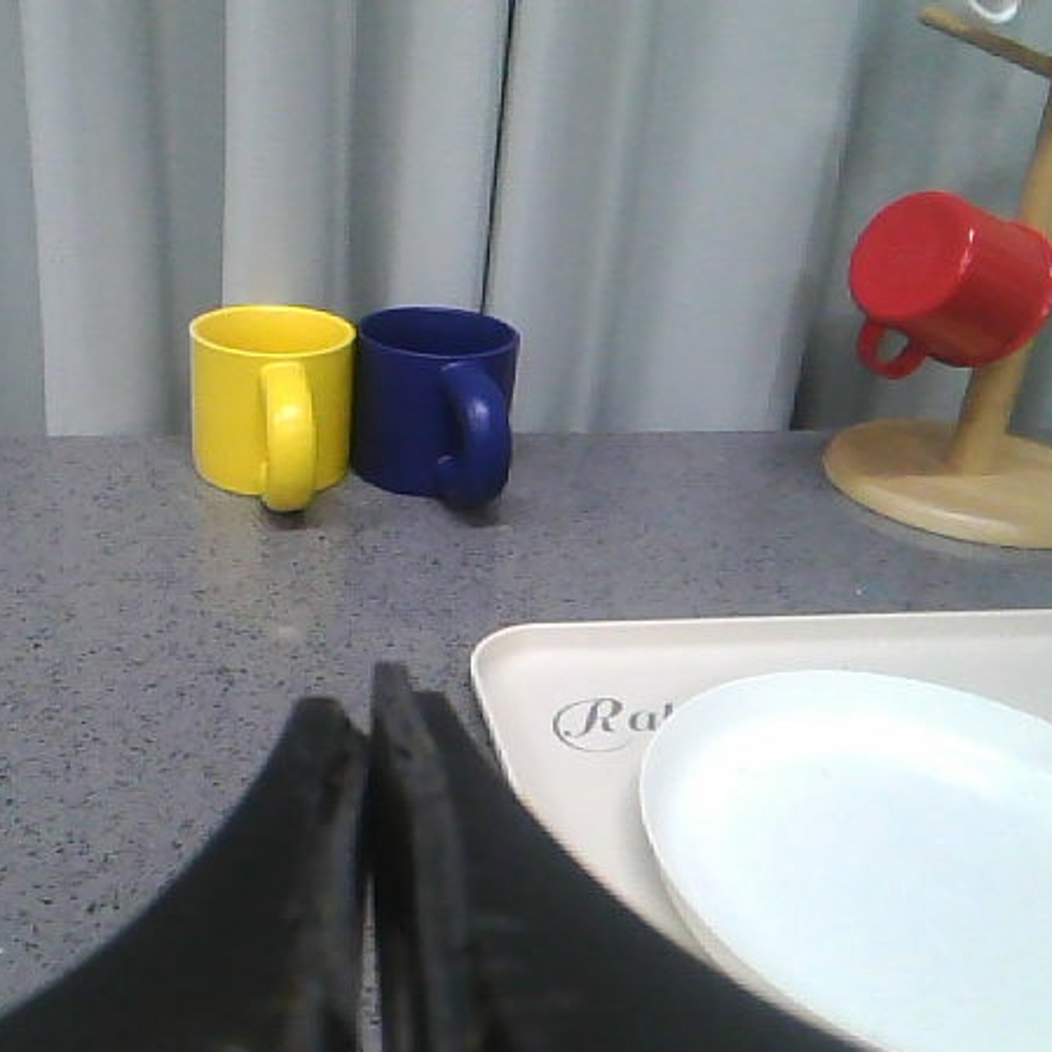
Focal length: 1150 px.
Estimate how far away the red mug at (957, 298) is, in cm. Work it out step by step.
Real size ~ 8.6 cm
Opposite edges: (943, 194), (966, 366)
Apparent size = sqrt((966 - 943)**2 + (366 - 194)**2) = 174 px
Distance from the camera = focal length * real size / apparent size = 1150 * 8.6 / 174 = 56.8 cm
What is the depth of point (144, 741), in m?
0.423
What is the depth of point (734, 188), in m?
0.652
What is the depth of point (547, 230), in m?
0.649
